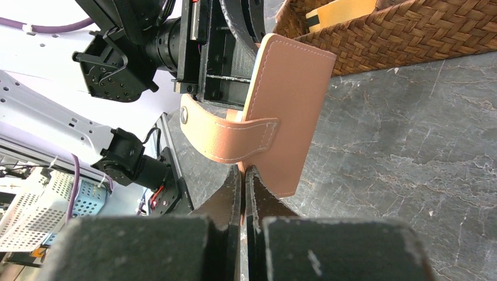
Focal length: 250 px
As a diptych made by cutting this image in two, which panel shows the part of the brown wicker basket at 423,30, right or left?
right
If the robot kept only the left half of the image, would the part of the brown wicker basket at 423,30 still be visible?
no
